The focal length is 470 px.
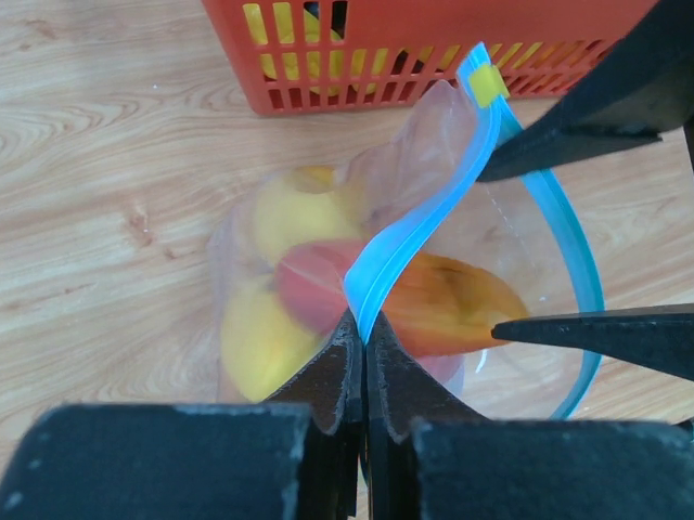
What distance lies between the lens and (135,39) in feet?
1.282

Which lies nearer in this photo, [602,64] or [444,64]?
[602,64]

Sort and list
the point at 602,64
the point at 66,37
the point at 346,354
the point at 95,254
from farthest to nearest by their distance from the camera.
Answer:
the point at 66,37 → the point at 95,254 → the point at 602,64 → the point at 346,354

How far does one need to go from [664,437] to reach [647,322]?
0.110 m

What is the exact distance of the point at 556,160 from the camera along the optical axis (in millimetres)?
167

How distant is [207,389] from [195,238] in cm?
11.5

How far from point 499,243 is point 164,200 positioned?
0.275 meters

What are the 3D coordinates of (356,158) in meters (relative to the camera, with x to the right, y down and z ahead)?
(0.008, -0.081, 0.376)

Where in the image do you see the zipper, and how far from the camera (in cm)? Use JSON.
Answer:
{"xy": [423, 222], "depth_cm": 13.5}

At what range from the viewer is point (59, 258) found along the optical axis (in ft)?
1.170

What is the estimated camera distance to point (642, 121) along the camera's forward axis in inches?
5.52

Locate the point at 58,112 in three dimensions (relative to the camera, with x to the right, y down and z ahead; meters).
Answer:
(-0.225, -0.116, 0.374)

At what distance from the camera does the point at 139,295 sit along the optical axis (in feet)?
1.175

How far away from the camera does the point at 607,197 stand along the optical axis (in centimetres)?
41.3

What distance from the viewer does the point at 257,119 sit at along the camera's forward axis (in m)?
0.391

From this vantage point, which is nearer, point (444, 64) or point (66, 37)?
point (444, 64)

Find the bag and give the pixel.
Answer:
(542, 228)

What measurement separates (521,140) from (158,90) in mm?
327

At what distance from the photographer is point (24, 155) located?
36.6 centimetres
